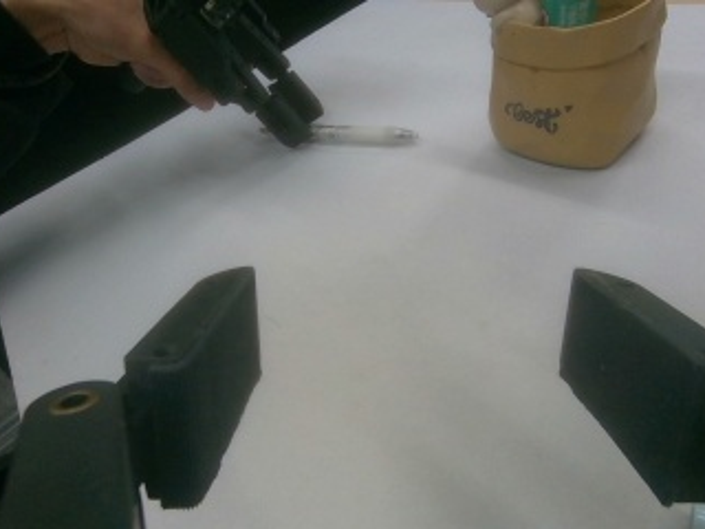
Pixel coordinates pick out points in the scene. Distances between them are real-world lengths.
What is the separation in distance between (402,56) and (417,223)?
244mm

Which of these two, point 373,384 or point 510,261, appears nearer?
point 373,384

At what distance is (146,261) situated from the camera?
0.317m

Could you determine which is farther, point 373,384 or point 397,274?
point 397,274

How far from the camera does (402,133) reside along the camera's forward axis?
327 millimetres

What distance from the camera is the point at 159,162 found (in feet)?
1.398

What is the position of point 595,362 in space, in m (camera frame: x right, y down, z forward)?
(0.046, 0.018, 0.088)

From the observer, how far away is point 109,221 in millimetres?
372

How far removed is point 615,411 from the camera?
83mm

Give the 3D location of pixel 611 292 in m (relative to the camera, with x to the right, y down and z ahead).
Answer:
(0.047, 0.005, 0.085)

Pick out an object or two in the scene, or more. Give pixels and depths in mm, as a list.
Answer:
- pen [369,135]: 340 mm
- pouch [573,100]: 225 mm

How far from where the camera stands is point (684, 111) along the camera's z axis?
26.4 centimetres

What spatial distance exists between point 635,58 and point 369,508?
0.726 feet

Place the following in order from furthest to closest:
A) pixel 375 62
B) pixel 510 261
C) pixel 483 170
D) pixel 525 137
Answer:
pixel 375 62 → pixel 483 170 → pixel 525 137 → pixel 510 261

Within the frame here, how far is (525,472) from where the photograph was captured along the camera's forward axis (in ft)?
0.513

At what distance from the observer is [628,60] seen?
0.693ft

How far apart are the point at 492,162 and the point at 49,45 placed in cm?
28.4

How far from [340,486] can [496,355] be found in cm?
7.8
